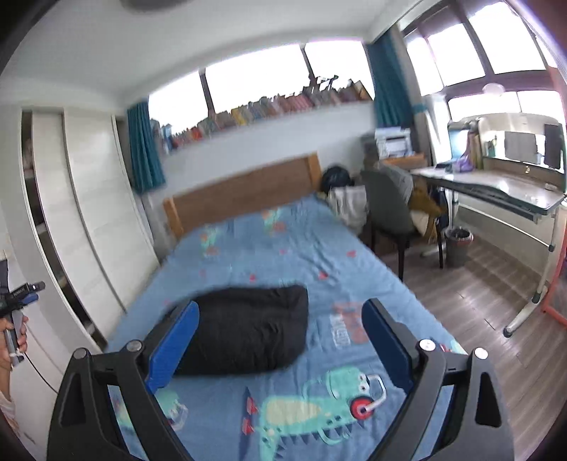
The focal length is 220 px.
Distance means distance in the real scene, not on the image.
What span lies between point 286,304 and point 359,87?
7.018ft

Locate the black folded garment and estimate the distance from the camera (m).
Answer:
[247, 329], 0.621 m

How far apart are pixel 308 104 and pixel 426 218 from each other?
1.48 meters

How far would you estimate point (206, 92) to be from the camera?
1851 millimetres

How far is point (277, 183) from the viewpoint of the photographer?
199.2 cm

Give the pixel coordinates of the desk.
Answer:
[496, 187]

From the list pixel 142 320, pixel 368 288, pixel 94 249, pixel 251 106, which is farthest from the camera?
pixel 251 106

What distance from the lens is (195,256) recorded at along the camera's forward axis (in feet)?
5.49

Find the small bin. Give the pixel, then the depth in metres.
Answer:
(459, 244), 1.236 metres

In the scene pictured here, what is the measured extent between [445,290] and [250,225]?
1626 millimetres

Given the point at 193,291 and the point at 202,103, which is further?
the point at 202,103

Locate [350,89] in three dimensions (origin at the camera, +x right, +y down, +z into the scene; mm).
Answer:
(708, -1505, 1735)

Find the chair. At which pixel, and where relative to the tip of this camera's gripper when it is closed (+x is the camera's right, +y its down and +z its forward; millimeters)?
(389, 209), offset (741, -231, 1207)

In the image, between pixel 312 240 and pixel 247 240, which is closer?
pixel 312 240

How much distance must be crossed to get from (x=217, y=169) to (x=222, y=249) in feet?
2.74

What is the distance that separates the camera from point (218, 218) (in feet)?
6.84

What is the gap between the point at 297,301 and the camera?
0.72 m

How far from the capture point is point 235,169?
1.99 m

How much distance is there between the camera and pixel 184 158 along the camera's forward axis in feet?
6.35

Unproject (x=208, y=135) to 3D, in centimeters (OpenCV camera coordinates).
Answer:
(-70.3, -100.9, 187.9)

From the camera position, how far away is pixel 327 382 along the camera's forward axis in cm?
48.3
